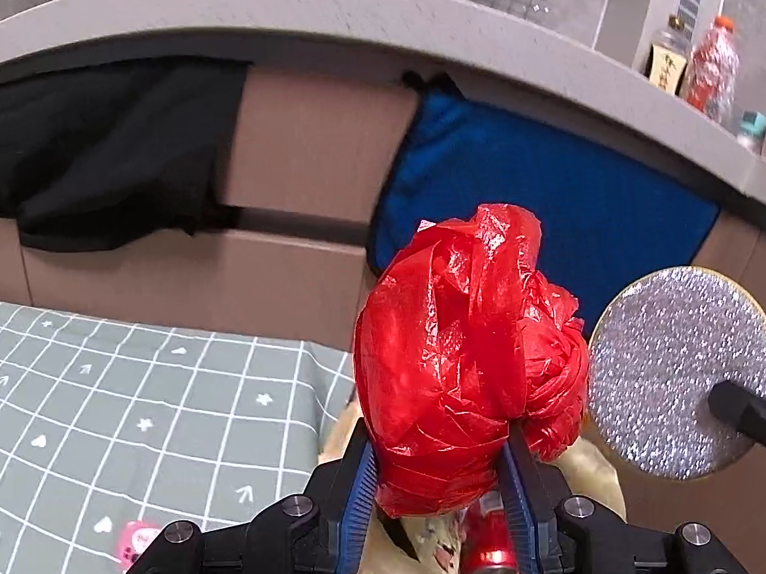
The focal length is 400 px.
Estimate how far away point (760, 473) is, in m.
0.299
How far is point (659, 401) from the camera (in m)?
0.168
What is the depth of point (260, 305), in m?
0.377
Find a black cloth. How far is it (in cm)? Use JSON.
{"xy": [145, 143], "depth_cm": 24.7}
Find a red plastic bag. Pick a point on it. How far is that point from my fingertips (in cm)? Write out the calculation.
Where the fingertips would meet: at (435, 429), depth ~ 13.1 cm
Red plastic bag: at (468, 344), depth ~ 9.7 cm
Forward = object depth - fingertip depth = 9.7 - 13.1 = -3.4 cm
Right of the fingertips ~ 0.8 cm
Down from the fingertips ~ -3.0 cm
Distance = sqrt(forward**2 + right**2 + down**2) = sqrt((-3.4)**2 + 0.8**2 + (-3.0)**2) = 4.6 cm
